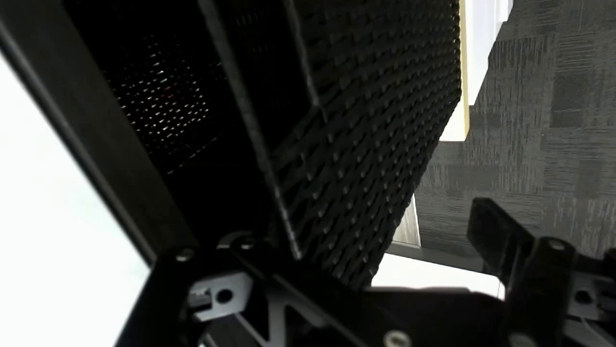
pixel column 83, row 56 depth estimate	9.4 cm.
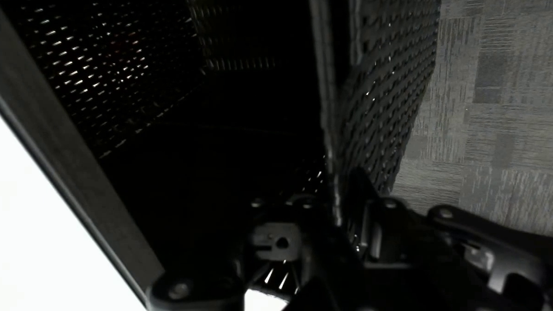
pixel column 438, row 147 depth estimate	146.9 cm.
